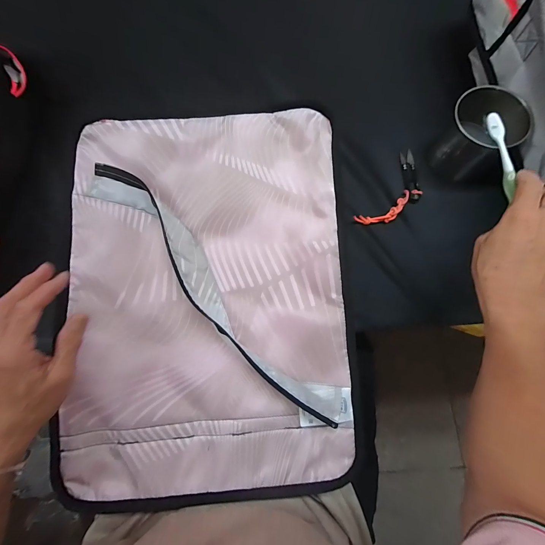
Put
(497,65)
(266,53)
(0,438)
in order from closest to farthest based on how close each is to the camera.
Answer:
(0,438)
(497,65)
(266,53)

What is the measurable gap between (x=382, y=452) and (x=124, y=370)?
109.2 cm

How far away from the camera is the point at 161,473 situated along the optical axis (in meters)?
0.344

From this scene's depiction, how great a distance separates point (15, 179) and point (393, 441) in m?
1.301

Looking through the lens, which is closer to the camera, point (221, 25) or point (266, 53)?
point (221, 25)

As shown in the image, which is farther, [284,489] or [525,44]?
[525,44]

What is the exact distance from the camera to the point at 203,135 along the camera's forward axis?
1.298 feet

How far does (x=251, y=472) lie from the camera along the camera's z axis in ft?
1.160

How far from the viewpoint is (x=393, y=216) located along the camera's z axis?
446 millimetres

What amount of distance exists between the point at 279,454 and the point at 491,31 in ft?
2.255

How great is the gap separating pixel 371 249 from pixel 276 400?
259 mm

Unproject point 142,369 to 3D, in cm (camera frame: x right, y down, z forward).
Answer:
(-16.5, 12.3, 36.4)

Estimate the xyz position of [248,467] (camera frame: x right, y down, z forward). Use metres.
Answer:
(-0.030, 0.241, 0.354)

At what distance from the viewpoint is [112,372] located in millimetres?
354

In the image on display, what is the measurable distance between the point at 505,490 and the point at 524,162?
1.373ft

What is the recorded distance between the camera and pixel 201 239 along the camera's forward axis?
40.6 cm

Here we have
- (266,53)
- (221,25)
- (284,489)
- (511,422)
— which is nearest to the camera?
(511,422)

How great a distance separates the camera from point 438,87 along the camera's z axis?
1.696 feet

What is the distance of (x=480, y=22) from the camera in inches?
17.91

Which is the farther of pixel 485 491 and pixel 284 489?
pixel 284 489

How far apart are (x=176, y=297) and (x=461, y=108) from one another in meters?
0.474

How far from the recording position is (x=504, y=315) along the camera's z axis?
26.6cm

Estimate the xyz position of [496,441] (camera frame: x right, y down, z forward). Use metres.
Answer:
(0.230, 0.174, 0.294)
